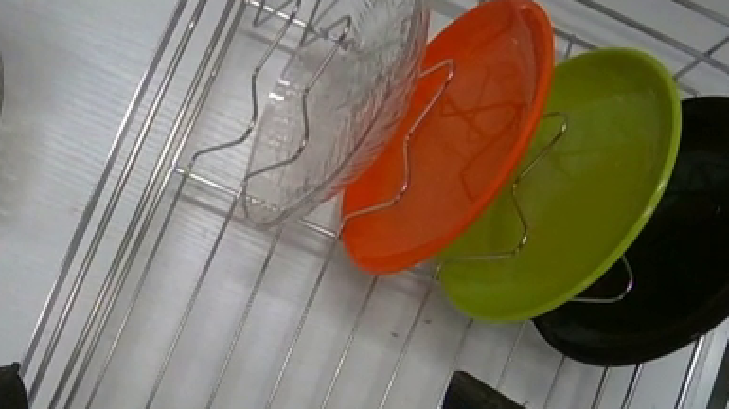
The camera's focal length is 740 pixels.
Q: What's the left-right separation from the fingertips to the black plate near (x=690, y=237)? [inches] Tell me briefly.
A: 8.1 inches right, more or less.
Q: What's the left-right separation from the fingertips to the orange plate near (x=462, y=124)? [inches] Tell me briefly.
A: 4.0 inches right, more or less.
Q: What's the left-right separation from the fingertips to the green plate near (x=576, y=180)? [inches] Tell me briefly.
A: 6.1 inches right, more or less.
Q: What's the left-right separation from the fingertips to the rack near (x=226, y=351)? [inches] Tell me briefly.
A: 0.7 inches left, more or less.
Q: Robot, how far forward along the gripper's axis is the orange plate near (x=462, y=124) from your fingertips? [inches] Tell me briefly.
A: I'd say 8.5 inches.
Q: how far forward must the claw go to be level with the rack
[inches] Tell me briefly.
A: Roughly 6.8 inches ahead of the tips.
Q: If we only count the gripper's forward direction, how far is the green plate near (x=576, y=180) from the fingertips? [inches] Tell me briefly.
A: Looks like 7.5 inches.
